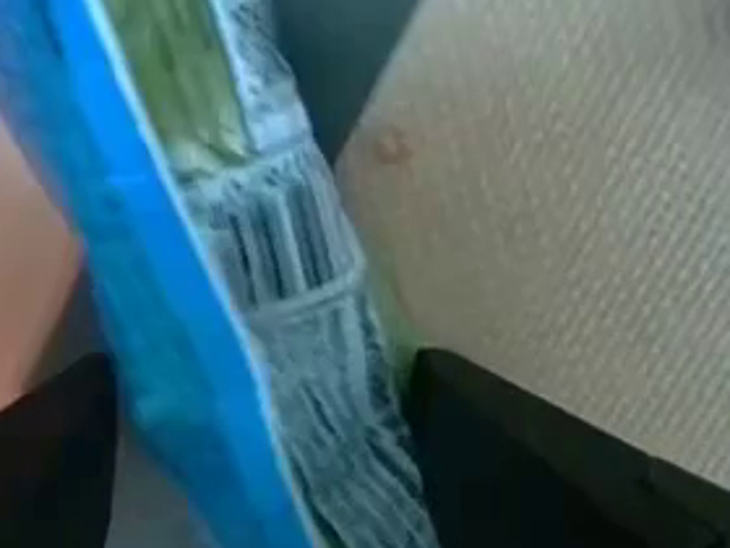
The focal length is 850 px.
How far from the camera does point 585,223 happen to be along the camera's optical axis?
113mm

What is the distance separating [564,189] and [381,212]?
0.02 m

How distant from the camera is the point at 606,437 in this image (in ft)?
0.28

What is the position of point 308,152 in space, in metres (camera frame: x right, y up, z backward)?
(-0.006, 0.013, -0.090)

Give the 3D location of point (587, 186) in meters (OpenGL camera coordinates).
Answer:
(0.027, 0.011, -0.112)

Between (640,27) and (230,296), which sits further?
(640,27)

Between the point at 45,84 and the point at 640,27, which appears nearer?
the point at 45,84

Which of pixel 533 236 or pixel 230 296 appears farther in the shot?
pixel 533 236

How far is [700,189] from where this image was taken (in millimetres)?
114

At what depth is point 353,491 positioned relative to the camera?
0.10 metres

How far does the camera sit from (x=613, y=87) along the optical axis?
110 millimetres

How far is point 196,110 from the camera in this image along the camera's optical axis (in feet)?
0.27

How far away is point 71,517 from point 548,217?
6.8 cm

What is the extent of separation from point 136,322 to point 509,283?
0.05 meters

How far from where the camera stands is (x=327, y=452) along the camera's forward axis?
0.311 ft

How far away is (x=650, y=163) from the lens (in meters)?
0.11

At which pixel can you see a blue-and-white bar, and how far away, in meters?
[215, 264], 0.085 meters

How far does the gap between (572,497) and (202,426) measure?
0.122 feet
